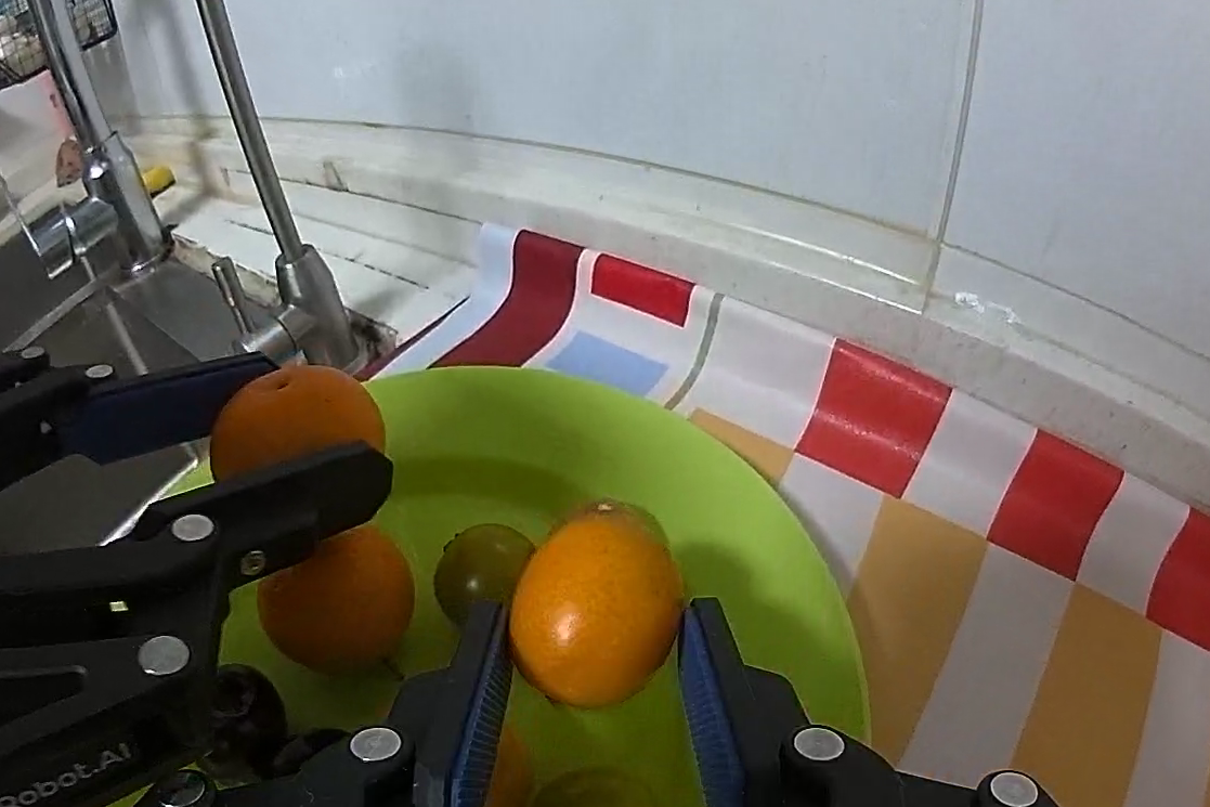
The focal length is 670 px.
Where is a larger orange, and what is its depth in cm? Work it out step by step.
Pixel: (594, 621)
Edge pixels: (561, 702), (631, 520)
Size in the image = sqrt((631 - 561)^2 + (702 - 520)^2) = 195 px
Real size: about 3.4 cm
Depth = focal length * real size / size in the image = 670 * 3.4 / 195 = 11.7 cm
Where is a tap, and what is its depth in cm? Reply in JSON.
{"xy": [311, 323], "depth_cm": 25.9}
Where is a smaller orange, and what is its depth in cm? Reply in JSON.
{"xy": [335, 611], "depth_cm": 14.2}
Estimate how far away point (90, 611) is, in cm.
7.5
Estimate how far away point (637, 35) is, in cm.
19.8
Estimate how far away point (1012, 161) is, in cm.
15.3
